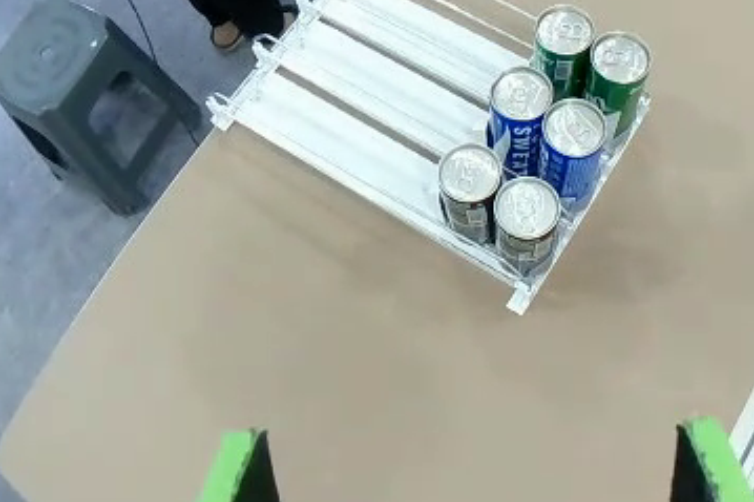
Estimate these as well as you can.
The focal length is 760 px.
Input: Ignore everything else; how wide is the black aluminium drink can located at (469,166)?
Output: 43mm.
Input: depth of the blue-and-white can located at (521,93)
Output: 606mm.
Input: How far does the black aluminium drink can located at (469,166) lie from the point of view of this shot?
Output: 602mm.
